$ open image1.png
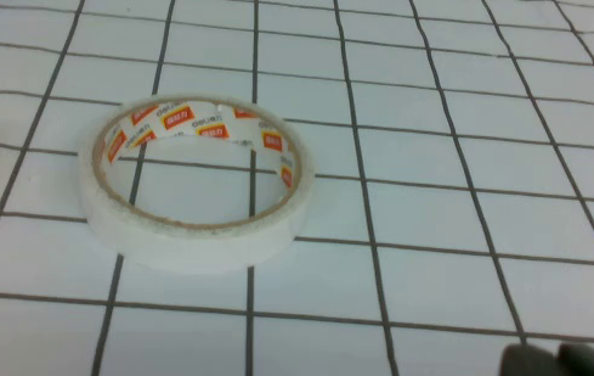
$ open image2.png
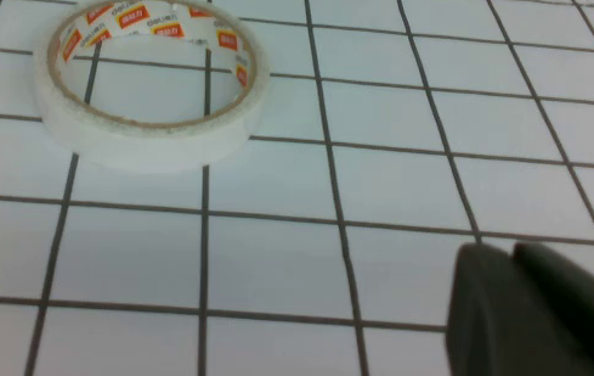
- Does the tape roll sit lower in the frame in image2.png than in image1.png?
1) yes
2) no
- 2
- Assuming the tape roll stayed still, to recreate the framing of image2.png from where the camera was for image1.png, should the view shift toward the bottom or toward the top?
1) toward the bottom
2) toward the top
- 1
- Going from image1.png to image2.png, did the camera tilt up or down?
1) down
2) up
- 1
